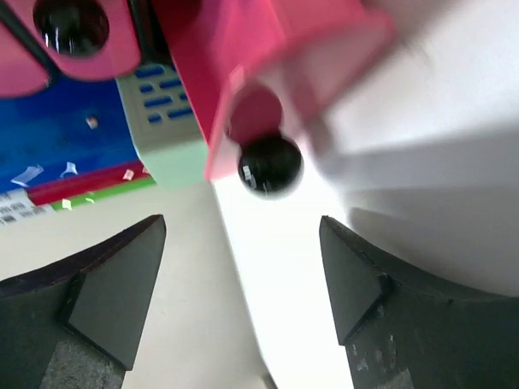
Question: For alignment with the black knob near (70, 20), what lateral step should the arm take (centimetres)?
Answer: left: 7.3

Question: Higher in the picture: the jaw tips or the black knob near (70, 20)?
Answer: the black knob near (70, 20)

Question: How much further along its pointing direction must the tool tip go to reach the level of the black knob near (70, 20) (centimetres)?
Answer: 6.2

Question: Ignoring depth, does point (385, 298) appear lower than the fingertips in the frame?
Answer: yes

